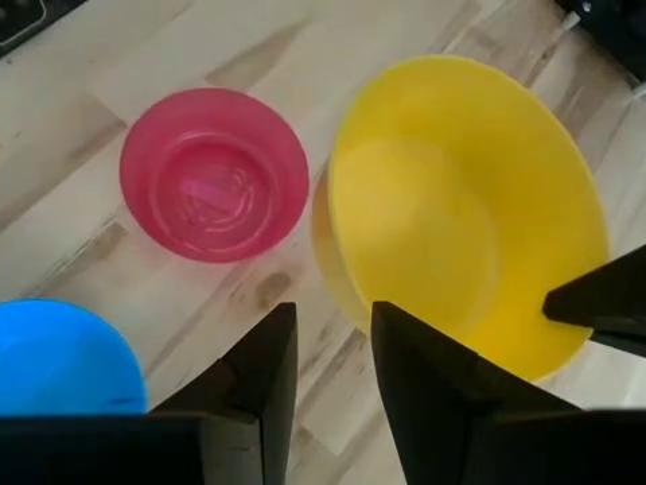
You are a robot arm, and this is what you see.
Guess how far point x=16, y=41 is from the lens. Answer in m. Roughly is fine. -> 0.29 m.
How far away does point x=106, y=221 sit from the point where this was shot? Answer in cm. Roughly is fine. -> 29 cm.
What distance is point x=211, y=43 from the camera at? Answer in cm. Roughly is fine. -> 35 cm.
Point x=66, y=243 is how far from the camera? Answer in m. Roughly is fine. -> 0.28 m.
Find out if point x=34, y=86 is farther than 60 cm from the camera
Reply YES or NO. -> NO.
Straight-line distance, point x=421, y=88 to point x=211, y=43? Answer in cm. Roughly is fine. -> 24 cm.
